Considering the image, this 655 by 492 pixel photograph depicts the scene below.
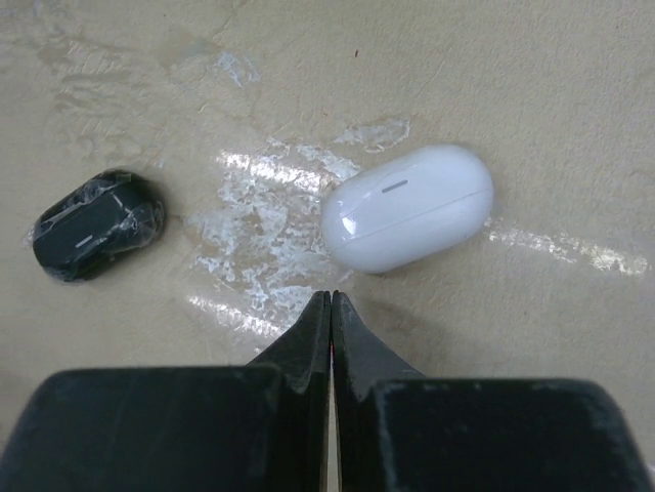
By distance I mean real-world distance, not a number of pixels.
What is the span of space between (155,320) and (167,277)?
0.023m

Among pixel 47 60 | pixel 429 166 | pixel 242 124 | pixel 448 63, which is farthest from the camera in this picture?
pixel 47 60

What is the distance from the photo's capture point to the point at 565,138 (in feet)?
0.514

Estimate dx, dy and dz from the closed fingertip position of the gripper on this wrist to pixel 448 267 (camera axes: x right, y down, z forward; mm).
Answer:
(48, -12, 18)

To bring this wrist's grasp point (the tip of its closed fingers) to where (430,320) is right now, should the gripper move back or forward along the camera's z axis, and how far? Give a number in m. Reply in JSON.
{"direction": "forward", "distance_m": 0.020}

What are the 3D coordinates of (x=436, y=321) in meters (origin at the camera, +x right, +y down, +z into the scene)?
(0.042, 0.029, 0.168)

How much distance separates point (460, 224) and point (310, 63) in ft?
0.327

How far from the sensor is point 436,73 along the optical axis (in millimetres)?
167

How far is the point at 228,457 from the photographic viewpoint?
3.0 centimetres

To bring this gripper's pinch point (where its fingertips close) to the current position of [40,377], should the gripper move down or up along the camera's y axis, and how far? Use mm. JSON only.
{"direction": "down", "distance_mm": 50}

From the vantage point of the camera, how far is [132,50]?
199mm

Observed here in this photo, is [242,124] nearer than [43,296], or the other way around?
[242,124]

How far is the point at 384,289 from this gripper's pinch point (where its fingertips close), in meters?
0.033

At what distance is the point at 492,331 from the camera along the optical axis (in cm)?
16.4

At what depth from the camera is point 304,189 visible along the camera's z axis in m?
0.180

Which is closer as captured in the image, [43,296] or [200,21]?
[200,21]

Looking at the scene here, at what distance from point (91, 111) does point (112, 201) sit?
6.6 centimetres

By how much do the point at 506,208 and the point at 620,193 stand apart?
0.138 ft

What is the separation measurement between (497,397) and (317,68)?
175mm

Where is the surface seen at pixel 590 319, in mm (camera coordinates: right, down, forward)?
(99, 26, 156)

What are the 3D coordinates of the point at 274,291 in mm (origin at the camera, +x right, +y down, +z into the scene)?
(-28, 18, 184)

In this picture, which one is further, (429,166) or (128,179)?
(128,179)

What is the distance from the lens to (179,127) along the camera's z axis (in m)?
0.194

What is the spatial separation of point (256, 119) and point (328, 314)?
10.9 cm

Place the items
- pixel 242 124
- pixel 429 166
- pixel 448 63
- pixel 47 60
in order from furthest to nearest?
pixel 47 60 > pixel 242 124 > pixel 448 63 > pixel 429 166

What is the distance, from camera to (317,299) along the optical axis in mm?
133

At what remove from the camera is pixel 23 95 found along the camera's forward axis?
0.214m
